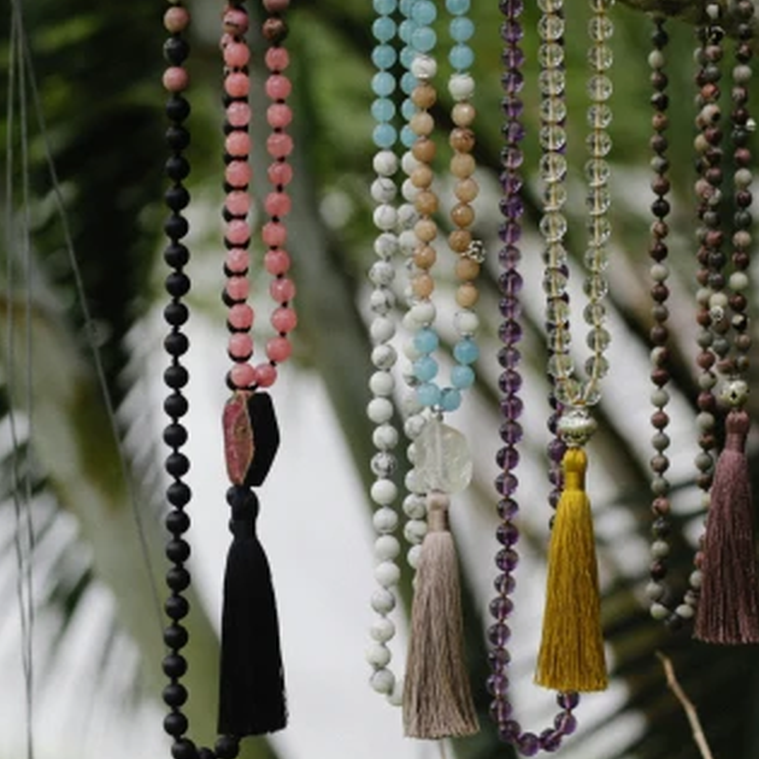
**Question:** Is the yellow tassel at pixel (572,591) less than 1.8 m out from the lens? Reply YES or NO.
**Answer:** YES.

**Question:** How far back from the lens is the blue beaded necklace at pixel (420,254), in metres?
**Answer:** Maybe 1.007 m.

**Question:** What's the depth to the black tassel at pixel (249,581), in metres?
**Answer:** About 0.976 m.

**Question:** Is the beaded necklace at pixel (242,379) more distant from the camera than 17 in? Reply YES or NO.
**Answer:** YES.

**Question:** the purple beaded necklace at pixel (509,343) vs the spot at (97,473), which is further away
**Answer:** The spot at (97,473) is the farther one.

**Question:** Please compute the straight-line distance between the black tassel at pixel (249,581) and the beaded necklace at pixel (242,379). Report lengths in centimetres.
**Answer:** About 7.4 cm.

